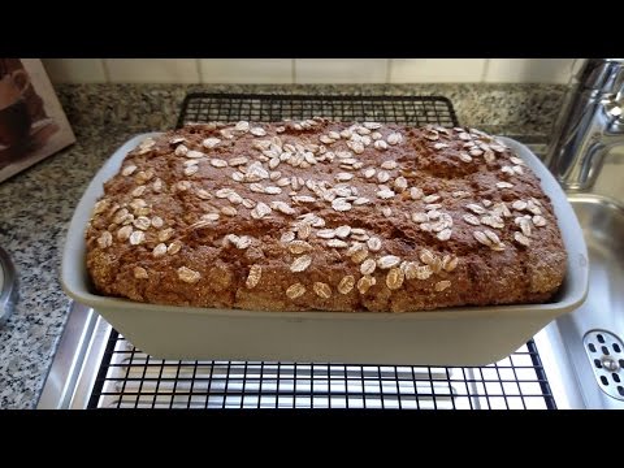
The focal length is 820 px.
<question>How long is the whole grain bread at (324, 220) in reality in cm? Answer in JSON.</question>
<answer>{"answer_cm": 27.4}</answer>
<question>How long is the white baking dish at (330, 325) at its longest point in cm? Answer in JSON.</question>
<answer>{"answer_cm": 29.7}</answer>
